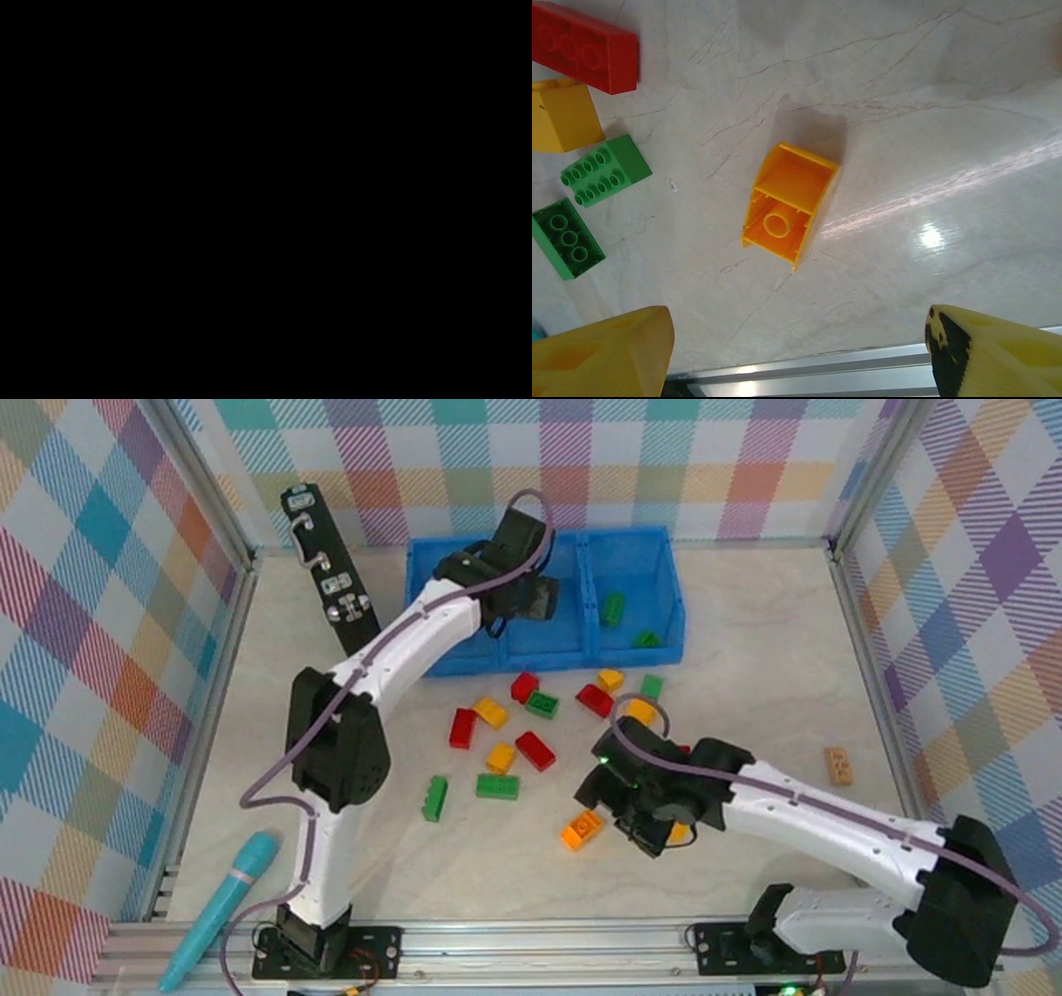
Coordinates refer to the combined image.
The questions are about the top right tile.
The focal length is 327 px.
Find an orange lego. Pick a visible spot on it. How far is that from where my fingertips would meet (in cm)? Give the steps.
Where the fingertips would meet: at (798, 322), depth ≈ 9.3 cm
Orange lego: at (789, 202), depth ≈ 14.4 cm
Ahead = object depth - fingertip depth = 14.4 - 9.3 = 5.1 cm
Right of the fingertips ≈ -0.3 cm
Down from the fingertips ≈ -3.4 cm
Distance = √(ahead² + right² + down²) = √(5.1² + (-0.3)² + (-3.4)²) = 6.1 cm
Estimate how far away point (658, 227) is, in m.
0.251
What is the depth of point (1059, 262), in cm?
15.2
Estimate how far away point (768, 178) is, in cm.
15.4
